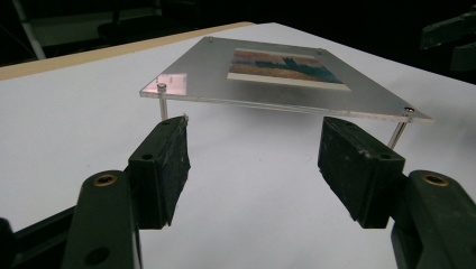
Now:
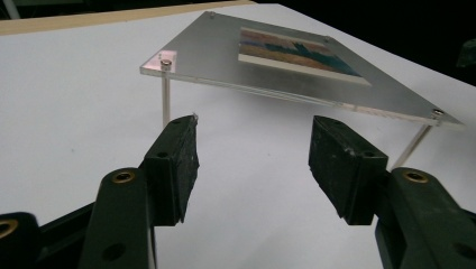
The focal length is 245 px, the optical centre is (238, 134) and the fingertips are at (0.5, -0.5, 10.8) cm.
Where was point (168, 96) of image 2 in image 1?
[166, 114]
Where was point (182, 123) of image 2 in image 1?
[171, 125]
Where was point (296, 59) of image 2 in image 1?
[282, 73]
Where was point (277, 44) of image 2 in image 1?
[267, 60]
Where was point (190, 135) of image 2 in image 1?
[179, 136]
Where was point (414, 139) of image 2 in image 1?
[393, 136]
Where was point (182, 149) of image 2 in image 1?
[169, 151]
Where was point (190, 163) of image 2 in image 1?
[179, 164]
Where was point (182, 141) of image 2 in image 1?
[169, 143]
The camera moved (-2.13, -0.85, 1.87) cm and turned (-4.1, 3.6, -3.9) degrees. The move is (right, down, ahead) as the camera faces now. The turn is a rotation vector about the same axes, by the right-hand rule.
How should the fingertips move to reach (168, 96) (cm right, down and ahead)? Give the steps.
In image 1: (166, 114)
Lens distortion: small
Without the rotation = (166, 114) rotated by (4.1, -3.6, 3.9) degrees = (150, 90)
Parallax in x = 150 - 168 = -18 px
Pixels from centre = 150 - 238 = -88 px
Depth = (focal length * move right - pixels from centre * move ahead) / parallax = (245 * (-2.13) - (-88) * 1.87) / (-18) = (-521.85 - (-164.56)) / (-18) = -357.29 / (-18) = 19.8 cm
Right of the camera = (x - centre x) * depth / focal length = (168 - 238) * 19.8 / 245 = -5.7 cm
Down from the camera = (y - centre y) * depth / focal length = (96 - 134) * 19.8 / 245 = -3.1 cm
Offset = (right, down, depth) - fingertips = (-5.7, -3.1, 19.8) - (0.5, -0.5, 10.8) = (-6.2, -2.6, 9.0) cm
Between the fingers? no
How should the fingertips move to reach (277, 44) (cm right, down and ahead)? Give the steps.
In image 1: (267, 60)
Lens distortion: small
Without the rotation = (267, 60) rotated by (4.1, -3.6, 3.9) degrees = (258, 43)
Parallax in x = 258 - 277 = -19 px
Pixels from centre = 258 - 238 = 20 px
Depth = (focal length * move right - pixels from centre * move ahead) / parallax = (245 * (-2.13) - 20 * 1.87) / (-19) = (-521.85 - 37.4) / (-19) = -559.25 / (-19) = 29.4 cm
Right of the camera: about 4.8 cm
Down from the camera: about -11.0 cm
Offset = (right, down, depth) - fingertips = (4.8, -11.0, 29.4) - (0.5, -0.5, 10.8) = (4.3, -10.5, 18.6) cm
Between the fingers? no
